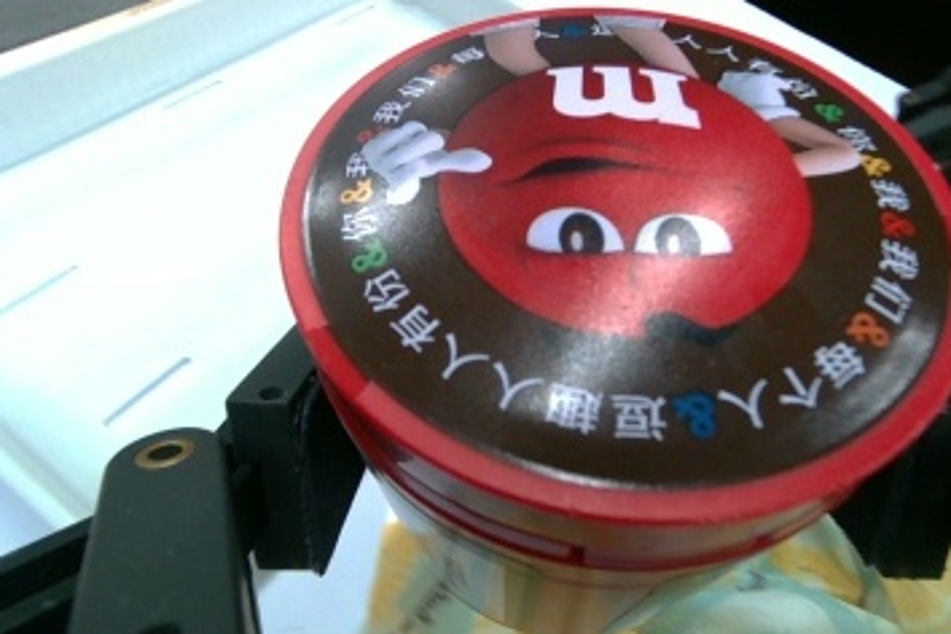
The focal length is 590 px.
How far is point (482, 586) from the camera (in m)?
0.072
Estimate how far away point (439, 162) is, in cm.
6.4
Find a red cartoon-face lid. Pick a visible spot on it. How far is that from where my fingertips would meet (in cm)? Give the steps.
Where the fingertips would meet: at (565, 333), depth ≈ 11.2 cm
Red cartoon-face lid: at (629, 221), depth ≈ 6.0 cm
Forward = object depth - fingertip depth = 6.0 - 11.2 = -5.2 cm
Right of the fingertips ≈ 0.2 cm
Down from the fingertips ≈ -1.2 cm
Total distance = √(forward² + right² + down²) = √((-5.2)² + 0.2² + (-1.2)²) = 5.3 cm
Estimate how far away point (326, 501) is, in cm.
8.0
